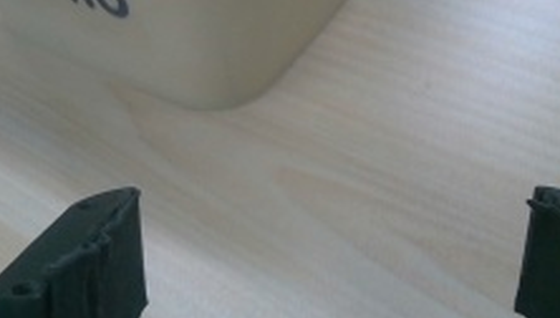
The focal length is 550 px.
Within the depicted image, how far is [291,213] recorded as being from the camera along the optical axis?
18.4 cm

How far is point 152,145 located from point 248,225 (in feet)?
0.170

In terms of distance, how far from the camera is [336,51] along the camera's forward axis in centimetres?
23.1

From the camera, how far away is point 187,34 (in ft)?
0.608

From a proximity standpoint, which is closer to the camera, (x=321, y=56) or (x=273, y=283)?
(x=273, y=283)

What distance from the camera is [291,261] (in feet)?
0.567

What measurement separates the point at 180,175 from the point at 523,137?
12.4cm

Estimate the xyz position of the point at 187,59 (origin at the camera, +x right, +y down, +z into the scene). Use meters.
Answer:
(-0.032, -0.035, 0.194)

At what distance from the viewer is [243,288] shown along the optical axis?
0.168 metres

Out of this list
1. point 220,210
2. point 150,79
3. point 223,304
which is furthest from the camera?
point 150,79

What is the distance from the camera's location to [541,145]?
0.196 meters

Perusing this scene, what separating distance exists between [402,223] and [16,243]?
0.421ft

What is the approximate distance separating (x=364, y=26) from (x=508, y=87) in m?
0.065

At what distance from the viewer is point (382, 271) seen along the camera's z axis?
16.9 centimetres

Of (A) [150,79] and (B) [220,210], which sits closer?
(B) [220,210]

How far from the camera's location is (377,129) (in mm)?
204

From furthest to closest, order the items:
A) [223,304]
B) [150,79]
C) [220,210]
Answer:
[150,79] > [220,210] > [223,304]

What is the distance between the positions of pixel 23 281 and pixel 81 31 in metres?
0.166

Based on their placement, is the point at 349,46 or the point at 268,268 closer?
the point at 268,268

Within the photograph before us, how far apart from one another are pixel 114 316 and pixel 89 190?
0.393ft

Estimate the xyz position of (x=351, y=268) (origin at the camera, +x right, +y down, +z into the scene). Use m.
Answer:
(0.022, 0.034, 0.170)

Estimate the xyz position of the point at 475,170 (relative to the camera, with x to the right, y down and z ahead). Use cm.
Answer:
(6.8, 0.4, 19.0)

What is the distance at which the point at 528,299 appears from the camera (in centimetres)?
9.1
